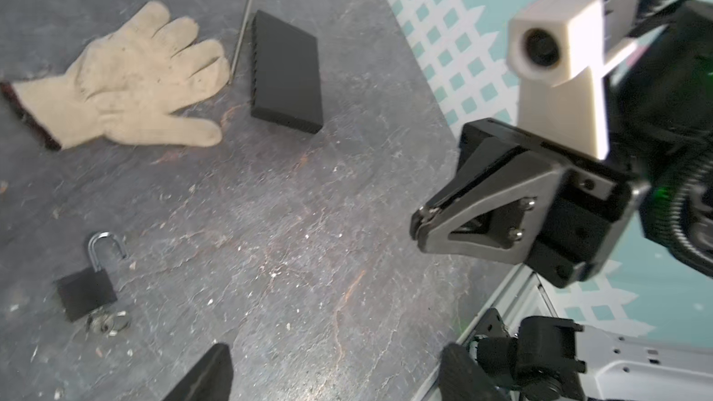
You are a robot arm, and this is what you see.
Question: closer to camera: the black padlock or the black block?
Answer: black padlock

Question: What is the longest measurement of the black block, in inches? Number only.
Answer: 6

Question: What distance separates the thin metal rod from the camera, in inches? Number only.
Answer: 17

